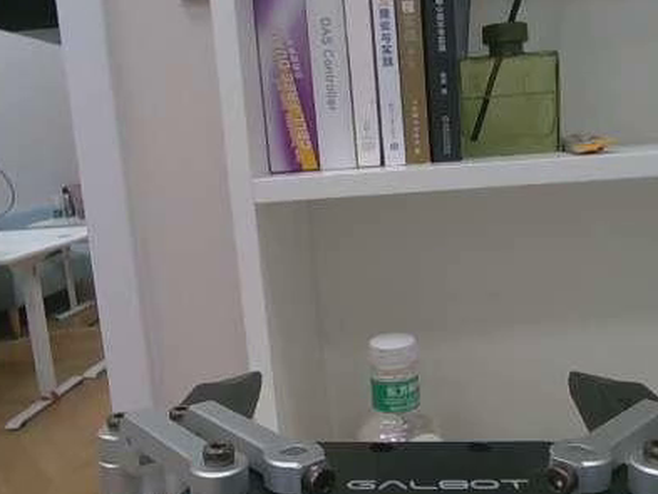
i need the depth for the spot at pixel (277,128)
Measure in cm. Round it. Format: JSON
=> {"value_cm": 55}
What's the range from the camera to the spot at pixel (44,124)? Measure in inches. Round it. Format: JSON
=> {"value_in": 198}
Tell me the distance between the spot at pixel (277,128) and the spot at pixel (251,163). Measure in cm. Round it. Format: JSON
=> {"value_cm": 6}
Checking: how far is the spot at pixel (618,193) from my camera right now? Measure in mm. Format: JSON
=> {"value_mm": 698}
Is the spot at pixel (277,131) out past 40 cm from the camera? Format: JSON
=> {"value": true}
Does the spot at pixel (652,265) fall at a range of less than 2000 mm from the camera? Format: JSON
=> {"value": true}
